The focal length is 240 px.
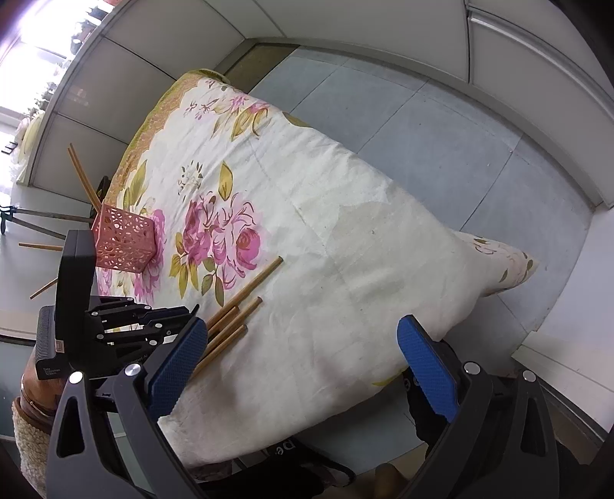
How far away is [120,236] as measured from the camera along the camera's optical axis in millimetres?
261

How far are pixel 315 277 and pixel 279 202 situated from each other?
2.97 inches

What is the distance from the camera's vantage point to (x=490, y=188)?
36.9 cm

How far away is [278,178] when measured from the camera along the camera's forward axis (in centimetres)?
21.1

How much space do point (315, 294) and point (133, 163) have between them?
58.8 centimetres

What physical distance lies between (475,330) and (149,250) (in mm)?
591

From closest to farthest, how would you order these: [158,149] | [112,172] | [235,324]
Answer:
[235,324]
[158,149]
[112,172]

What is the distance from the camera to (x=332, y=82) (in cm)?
60.6

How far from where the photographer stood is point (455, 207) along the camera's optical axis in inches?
15.97

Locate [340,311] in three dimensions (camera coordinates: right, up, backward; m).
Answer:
(0.026, -0.041, -0.162)

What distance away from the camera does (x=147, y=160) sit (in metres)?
0.411

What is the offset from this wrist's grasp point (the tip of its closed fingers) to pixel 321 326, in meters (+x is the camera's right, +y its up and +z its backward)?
(0.012, -0.017, -0.038)

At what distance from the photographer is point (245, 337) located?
20.1cm

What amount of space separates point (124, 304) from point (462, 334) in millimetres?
543

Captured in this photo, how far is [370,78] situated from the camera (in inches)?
21.32

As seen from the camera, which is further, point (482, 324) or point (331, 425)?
point (331, 425)

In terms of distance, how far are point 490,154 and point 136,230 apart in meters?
0.703

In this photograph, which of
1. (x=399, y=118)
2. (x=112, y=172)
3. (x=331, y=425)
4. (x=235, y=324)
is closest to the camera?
(x=235, y=324)

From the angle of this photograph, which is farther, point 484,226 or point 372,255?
point 484,226

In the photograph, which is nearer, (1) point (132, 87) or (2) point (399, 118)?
(2) point (399, 118)

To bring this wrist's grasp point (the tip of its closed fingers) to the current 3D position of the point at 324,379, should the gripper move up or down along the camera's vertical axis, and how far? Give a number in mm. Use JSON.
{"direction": "down", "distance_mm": 57}

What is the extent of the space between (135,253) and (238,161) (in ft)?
0.685

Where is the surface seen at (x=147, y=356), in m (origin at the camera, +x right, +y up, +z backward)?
(-0.126, -0.083, -0.147)

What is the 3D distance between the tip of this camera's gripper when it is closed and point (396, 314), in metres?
0.062

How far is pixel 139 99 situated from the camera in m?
0.741

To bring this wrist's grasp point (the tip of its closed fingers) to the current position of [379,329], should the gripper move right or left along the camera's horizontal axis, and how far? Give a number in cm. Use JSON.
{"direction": "right", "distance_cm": 5.0}

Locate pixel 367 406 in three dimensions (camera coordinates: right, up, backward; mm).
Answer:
(137, -327, -416)
